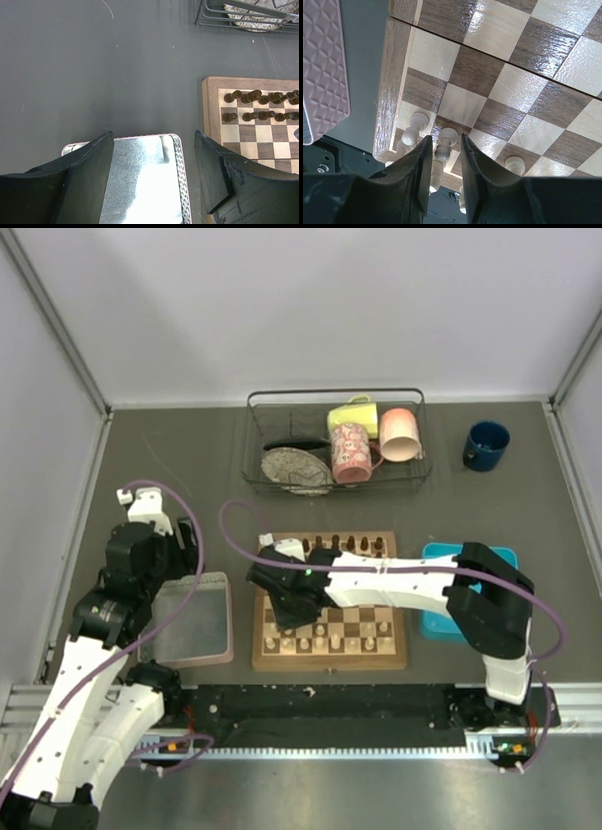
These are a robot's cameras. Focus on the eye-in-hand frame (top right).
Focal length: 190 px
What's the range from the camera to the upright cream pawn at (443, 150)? 13.7 centimetres
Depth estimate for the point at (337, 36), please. 15.1 centimetres
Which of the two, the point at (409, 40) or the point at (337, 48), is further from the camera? The point at (337, 48)
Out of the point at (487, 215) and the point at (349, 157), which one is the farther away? The point at (349, 157)
